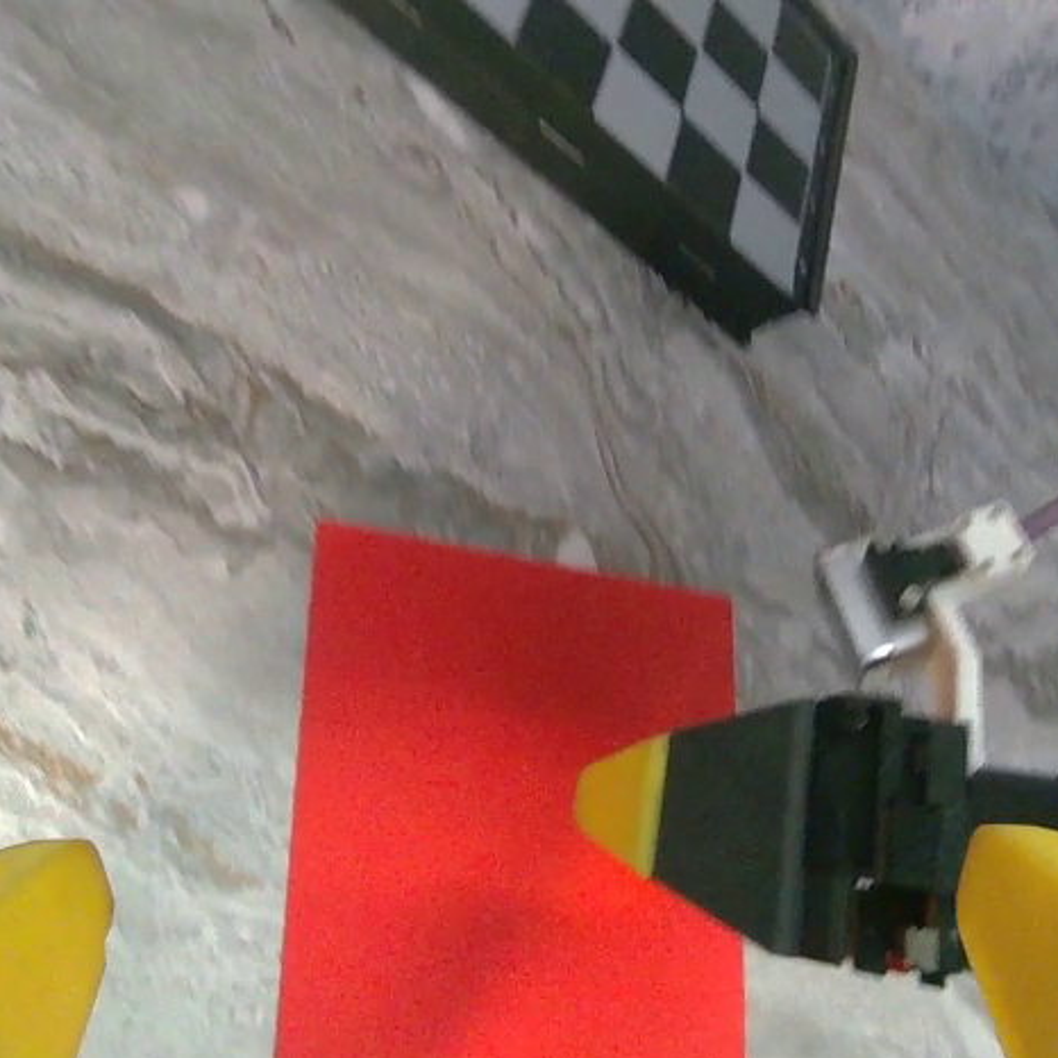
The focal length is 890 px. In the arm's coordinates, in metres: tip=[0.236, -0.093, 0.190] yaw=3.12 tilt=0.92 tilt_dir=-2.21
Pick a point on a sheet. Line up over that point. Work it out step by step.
Sheet: at (505, 795)
Spot straight below the gripper: (115, 819)
Gap right in the picture ~ 0.126 m
Gap up in the picture ~ 0.007 m
Picture right, in the arm's axes = (cos(yaw), sin(yaw)) = (cos(3.12), sin(3.12)) = (-1.000, 0.022)
Picture up, in the arm's axes = (-sin(yaw), cos(yaw)) = (-0.022, -1.000)
Move = gap right * picture right + gap up * picture up = 0.126 * (-1.000, 0.022) + 0.007 * (-0.022, -1.000) = (-0.126, -0.004) m
Goal = tip + move = (0.236, -0.093) + (-0.126, -0.004) = (0.110, -0.097) m
Length of the move = sqrt((-0.126)**2 + (-0.004)**2) = 0.126 m
Already lined up (within 0.02 m)? 0.126 >= 0.02, so no
